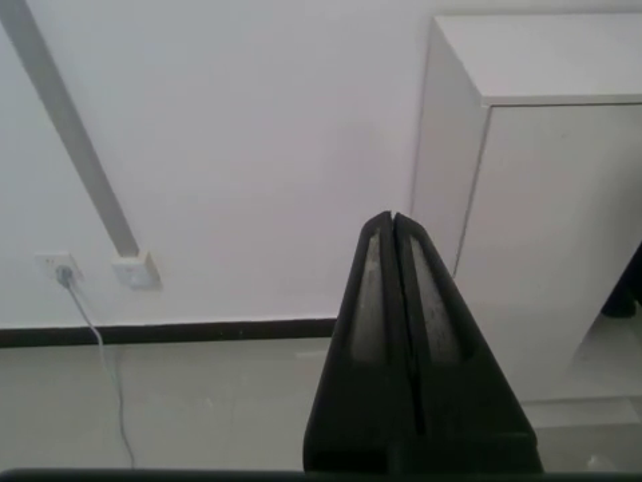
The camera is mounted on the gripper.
* **range the spot at pixel (x=91, y=425) to the cabinet at (x=573, y=229):** 116.7 centimeters
* **the cabinet at (x=573, y=229) depth value:** 57.2 centimeters
* **the spot at pixel (x=22, y=300) distance from lens:** 116.1 centimeters
* **spatial distance the spot at pixel (x=524, y=303) to the spot at pixel (x=169, y=130):** 69.4 centimeters
